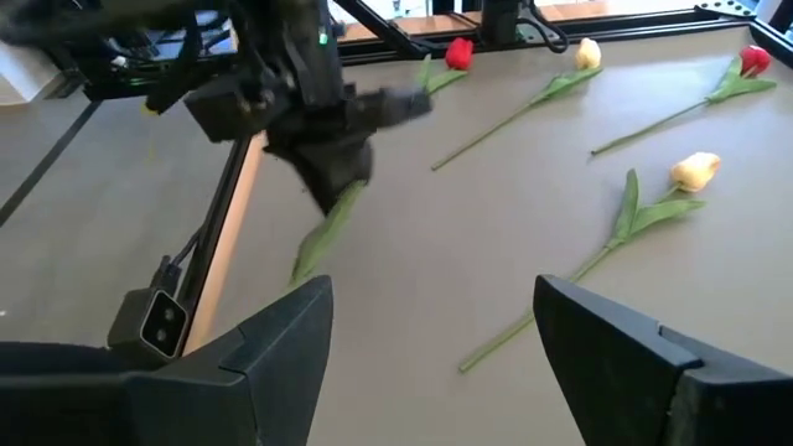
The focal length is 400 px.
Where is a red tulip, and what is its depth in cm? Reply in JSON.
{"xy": [461, 48], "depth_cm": 58.1}
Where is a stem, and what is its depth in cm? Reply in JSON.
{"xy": [657, 124], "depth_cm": 48.2}
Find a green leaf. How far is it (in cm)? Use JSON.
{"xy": [315, 245], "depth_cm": 31.3}
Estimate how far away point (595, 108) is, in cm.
51.2
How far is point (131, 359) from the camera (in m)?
0.297
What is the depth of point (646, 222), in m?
0.375
